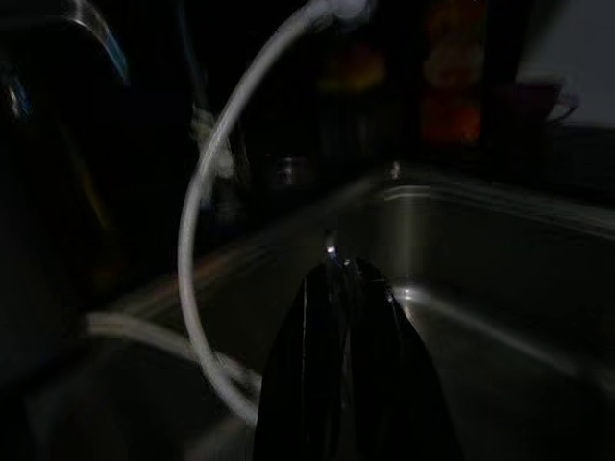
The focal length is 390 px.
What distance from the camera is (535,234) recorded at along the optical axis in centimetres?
45.6

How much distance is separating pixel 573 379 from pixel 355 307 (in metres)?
0.52

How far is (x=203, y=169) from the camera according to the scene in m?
0.31

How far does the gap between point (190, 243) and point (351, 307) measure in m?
0.24

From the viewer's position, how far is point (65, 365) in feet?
1.05

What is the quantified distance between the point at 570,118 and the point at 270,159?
0.48 m

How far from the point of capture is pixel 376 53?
21.49 inches

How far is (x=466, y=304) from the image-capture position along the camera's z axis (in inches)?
21.64

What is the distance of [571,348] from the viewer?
0.47m

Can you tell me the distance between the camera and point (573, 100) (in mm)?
605

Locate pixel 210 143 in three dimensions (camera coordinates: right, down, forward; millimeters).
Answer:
(-79, -66, 315)

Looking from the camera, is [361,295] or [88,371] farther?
[88,371]

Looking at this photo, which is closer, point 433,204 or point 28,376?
point 28,376

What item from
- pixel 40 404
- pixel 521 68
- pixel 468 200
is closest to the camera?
pixel 40 404

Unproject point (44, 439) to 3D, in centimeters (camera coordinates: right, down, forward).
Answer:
(-18.9, 15.3, 27.9)

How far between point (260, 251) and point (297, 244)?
1.95 inches

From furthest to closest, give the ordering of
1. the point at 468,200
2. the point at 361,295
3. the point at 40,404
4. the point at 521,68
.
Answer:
the point at 521,68
the point at 468,200
the point at 40,404
the point at 361,295

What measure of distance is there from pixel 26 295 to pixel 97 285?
92mm

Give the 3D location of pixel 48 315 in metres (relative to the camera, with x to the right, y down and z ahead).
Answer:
(-0.198, 0.069, 0.296)

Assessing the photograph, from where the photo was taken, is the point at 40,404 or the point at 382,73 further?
the point at 382,73

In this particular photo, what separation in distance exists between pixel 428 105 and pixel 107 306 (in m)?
0.49

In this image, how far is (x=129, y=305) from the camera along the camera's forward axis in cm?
36.6

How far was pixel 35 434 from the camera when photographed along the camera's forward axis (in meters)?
0.28
